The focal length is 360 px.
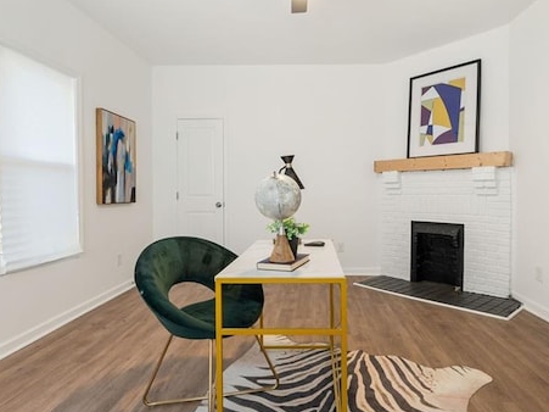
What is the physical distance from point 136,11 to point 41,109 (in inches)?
46.4

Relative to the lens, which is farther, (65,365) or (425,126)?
(425,126)

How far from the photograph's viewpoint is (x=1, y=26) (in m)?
2.55

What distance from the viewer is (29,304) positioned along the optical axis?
2.82 metres

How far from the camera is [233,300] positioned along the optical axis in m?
2.01

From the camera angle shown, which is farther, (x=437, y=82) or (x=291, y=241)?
(x=437, y=82)

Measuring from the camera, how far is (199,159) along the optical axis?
15.6 feet

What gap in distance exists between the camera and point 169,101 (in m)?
4.76

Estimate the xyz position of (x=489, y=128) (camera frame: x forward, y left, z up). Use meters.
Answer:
(3.49, -2.24, 0.80)

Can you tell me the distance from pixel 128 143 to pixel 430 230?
347cm

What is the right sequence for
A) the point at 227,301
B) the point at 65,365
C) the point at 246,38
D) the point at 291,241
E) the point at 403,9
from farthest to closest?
the point at 246,38 > the point at 403,9 > the point at 65,365 > the point at 227,301 > the point at 291,241

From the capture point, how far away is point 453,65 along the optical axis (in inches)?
146

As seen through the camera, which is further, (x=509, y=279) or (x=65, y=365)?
(x=509, y=279)

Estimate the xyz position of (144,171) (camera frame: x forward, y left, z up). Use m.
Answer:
(4.61, 1.56, 0.43)

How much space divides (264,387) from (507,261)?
273 centimetres

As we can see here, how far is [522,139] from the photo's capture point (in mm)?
3114

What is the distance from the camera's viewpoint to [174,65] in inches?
185

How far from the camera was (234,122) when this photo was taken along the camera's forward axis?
467 centimetres

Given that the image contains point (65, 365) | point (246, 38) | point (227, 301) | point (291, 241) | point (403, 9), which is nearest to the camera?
point (291, 241)

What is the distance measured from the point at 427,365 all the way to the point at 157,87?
14.2ft

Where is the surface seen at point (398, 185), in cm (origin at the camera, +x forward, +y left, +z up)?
(419, -150, 24)

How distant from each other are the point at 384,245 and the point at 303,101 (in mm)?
2075

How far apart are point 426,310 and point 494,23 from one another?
2.83m
